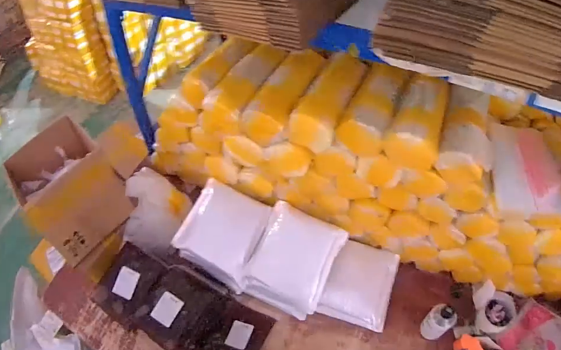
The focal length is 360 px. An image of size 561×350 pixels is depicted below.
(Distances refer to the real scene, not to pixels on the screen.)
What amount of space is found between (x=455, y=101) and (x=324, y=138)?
0.887 feet

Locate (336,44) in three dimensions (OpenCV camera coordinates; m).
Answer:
(0.086, -0.208, 0.545)

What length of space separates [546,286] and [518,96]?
544 mm

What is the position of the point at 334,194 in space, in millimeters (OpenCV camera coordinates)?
(119, 45, 799)

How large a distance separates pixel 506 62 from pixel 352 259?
597 mm

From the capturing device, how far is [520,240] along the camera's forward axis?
0.643 m

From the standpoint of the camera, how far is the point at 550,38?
1.010ft

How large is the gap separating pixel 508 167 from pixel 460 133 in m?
0.116

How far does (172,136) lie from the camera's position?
0.913 meters

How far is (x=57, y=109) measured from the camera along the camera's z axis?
8.668 ft

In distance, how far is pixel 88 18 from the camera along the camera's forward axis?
6.383 feet

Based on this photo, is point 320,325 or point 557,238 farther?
point 320,325

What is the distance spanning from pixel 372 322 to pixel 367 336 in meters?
0.040

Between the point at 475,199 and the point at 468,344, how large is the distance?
35.2cm

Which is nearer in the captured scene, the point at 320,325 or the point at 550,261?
the point at 550,261

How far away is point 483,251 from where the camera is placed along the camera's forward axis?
2.376ft

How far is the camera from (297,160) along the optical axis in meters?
0.732

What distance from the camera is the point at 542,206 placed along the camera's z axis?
560 mm

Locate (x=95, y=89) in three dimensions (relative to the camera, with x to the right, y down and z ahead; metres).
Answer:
(-1.354, -0.559, 2.313)

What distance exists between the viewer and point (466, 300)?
0.787 metres
